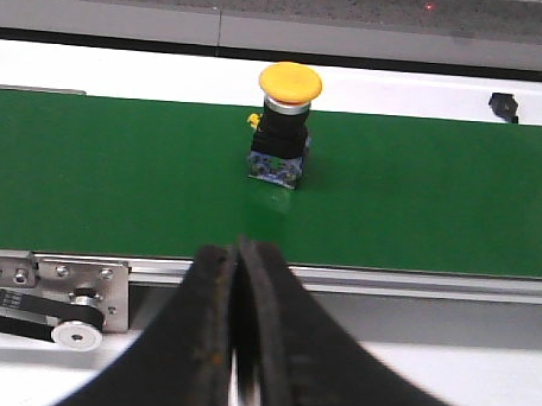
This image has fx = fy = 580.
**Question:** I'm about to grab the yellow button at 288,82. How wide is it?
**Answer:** 3.7 cm.

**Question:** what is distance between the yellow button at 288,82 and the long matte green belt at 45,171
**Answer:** 16.4 cm.

